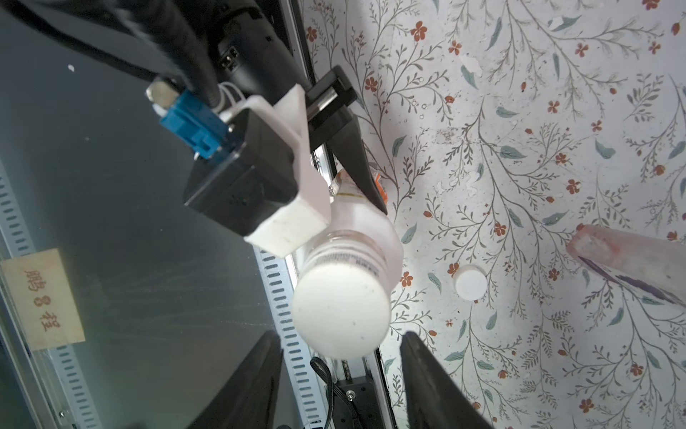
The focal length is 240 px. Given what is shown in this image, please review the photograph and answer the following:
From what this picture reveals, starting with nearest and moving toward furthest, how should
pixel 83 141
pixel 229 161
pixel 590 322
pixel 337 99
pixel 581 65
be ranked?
pixel 229 161, pixel 337 99, pixel 581 65, pixel 590 322, pixel 83 141

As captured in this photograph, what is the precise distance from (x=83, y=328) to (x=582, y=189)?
28.68 inches

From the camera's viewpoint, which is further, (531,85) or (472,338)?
(472,338)

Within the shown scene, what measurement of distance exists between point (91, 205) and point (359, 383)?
0.457 meters

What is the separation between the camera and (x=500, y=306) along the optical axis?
316mm

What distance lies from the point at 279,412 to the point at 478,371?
29.6 cm

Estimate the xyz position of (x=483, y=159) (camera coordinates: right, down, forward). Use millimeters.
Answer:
(177, -58, 296)

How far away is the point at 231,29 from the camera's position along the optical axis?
135mm

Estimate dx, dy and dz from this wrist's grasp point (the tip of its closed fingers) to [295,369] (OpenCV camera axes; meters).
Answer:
(-0.066, 0.167, 0.257)

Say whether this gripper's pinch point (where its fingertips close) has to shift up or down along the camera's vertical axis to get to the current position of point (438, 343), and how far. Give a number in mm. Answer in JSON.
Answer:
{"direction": "down", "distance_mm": 120}

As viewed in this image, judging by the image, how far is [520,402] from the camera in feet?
1.082

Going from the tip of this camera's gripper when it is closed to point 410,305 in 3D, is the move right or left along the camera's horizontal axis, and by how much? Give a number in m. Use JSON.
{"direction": "right", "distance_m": 0.095}

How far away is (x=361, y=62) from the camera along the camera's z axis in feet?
0.965

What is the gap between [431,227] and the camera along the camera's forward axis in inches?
12.27

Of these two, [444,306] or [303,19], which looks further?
[444,306]

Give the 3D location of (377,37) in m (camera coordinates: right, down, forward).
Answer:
(0.045, -0.194, 0.289)

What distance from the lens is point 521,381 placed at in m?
0.327

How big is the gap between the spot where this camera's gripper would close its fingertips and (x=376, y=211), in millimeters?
60

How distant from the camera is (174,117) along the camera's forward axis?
73mm

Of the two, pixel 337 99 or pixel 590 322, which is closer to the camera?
pixel 337 99

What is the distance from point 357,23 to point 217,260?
343mm

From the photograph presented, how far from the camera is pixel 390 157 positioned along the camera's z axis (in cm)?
30.5

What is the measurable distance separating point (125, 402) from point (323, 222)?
53.3cm

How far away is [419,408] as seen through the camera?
0.069m

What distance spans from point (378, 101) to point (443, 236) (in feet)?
0.591

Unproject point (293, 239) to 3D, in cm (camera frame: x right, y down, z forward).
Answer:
(-1.9, 1.1, 9.6)

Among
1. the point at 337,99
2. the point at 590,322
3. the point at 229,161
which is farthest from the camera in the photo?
the point at 590,322
